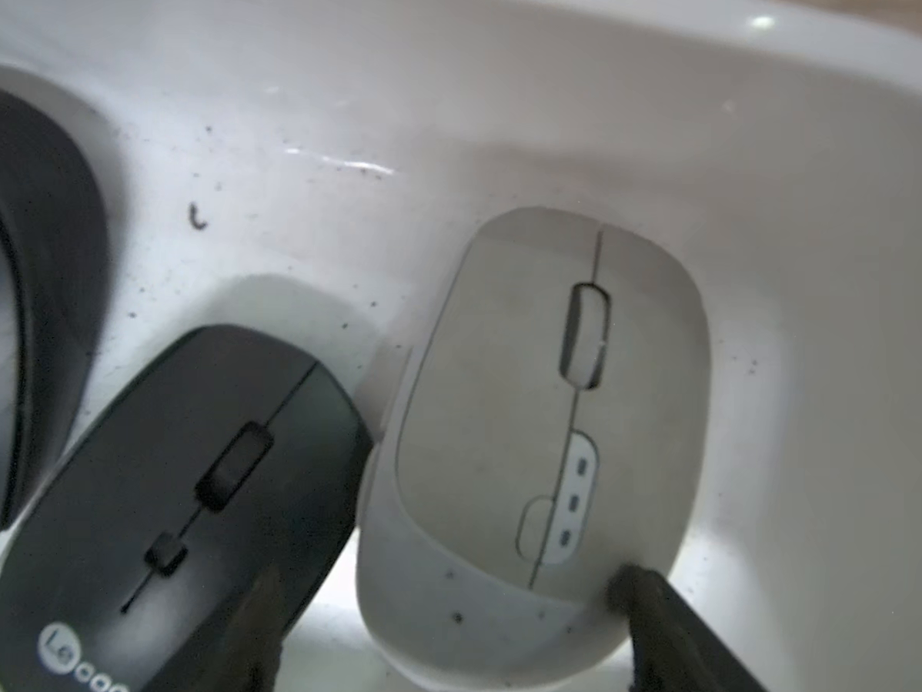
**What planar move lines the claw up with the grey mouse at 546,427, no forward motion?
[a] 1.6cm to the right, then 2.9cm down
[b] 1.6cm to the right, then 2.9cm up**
b

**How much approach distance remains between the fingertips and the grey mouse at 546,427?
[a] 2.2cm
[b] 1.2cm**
b

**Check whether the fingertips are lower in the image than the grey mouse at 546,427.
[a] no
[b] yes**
b

